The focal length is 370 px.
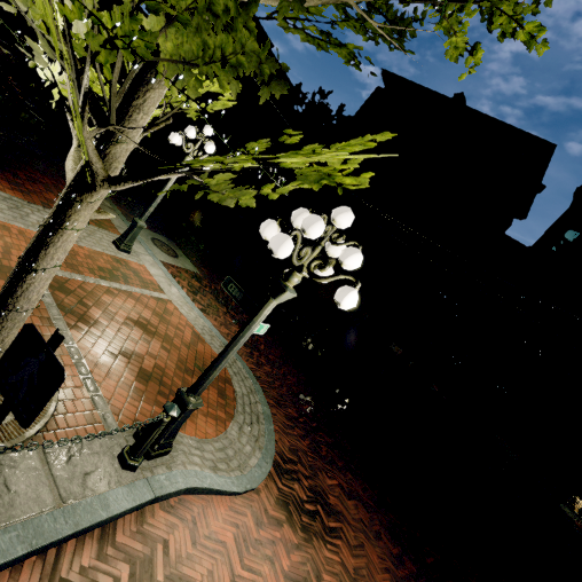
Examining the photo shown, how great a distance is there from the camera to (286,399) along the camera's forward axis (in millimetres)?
9086

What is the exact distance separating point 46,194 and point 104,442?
273 inches

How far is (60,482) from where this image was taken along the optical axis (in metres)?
3.37

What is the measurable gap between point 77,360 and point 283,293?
2.99 meters

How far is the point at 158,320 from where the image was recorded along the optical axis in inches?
286

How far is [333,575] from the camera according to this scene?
17.6 feet

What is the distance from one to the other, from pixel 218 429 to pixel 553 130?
98023 mm

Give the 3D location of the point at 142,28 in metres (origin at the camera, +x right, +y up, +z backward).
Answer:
(-14.93, 26.38, -34.11)

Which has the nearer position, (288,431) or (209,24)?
(209,24)

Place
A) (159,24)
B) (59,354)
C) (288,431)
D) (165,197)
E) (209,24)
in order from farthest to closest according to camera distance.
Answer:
(165,197)
(288,431)
(59,354)
(159,24)
(209,24)

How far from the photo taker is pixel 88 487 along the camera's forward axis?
3.54 meters

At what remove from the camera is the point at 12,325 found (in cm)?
325

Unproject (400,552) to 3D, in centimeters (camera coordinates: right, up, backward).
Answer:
(195, -475, -719)

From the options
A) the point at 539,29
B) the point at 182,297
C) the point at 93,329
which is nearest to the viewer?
the point at 539,29

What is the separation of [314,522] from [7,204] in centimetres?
786

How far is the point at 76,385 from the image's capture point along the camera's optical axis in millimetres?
4422

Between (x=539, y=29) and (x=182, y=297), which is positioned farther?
(x=182, y=297)

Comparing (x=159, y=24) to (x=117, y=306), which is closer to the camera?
(x=159, y=24)

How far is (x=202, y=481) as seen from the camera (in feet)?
15.4

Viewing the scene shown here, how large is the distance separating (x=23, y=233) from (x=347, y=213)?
5.94 m

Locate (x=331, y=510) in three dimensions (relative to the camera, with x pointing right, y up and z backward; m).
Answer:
(0.66, -3.75, -6.64)

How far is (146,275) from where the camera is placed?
860 cm

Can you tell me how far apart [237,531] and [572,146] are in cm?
9766
